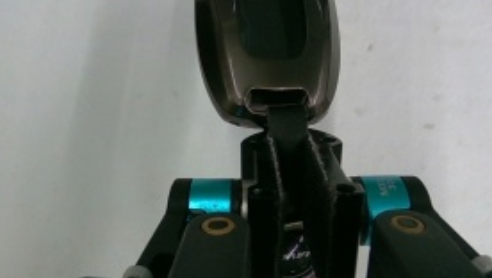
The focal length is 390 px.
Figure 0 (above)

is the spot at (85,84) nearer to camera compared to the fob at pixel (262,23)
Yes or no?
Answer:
No.
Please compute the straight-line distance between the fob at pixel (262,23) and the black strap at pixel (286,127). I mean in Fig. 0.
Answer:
About 0.03 metres.
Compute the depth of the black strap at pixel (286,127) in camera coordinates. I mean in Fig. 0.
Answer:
About 0.09 metres.
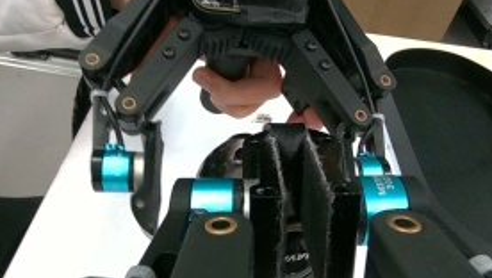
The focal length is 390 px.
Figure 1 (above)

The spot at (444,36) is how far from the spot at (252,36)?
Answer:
About 2.31 metres.
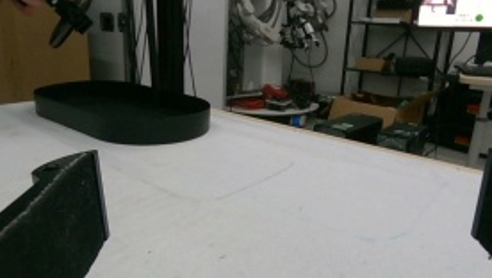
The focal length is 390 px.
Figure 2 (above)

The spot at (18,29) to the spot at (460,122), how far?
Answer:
About 2.54 metres.
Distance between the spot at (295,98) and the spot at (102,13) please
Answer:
About 1.58 metres.
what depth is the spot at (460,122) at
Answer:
About 2.50 metres.
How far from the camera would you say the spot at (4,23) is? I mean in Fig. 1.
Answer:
About 0.27 metres.
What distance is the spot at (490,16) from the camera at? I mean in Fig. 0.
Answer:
About 0.19 metres.
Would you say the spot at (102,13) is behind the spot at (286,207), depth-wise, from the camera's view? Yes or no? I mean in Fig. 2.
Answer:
Yes.
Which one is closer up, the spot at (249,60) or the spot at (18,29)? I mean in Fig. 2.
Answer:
The spot at (18,29).
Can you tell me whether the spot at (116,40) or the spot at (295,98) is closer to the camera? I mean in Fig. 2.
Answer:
The spot at (116,40).
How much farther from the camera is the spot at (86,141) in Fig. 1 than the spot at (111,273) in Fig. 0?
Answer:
0.20 metres.
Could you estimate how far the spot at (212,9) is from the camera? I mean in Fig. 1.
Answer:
About 0.16 metres.
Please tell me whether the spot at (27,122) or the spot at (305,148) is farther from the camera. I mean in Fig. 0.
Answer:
The spot at (27,122).
